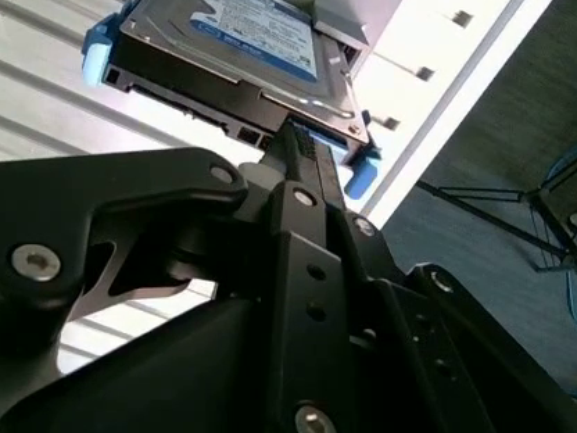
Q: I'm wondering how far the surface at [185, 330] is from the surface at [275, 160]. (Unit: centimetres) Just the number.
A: 8.0
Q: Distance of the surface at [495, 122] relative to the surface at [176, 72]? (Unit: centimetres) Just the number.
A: 119.3
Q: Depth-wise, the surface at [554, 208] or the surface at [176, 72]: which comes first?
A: surface at [176, 72]
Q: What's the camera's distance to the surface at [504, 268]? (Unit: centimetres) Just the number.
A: 151.5
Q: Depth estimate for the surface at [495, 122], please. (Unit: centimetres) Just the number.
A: 126.0
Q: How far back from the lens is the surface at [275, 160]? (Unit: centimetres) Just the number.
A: 15.2
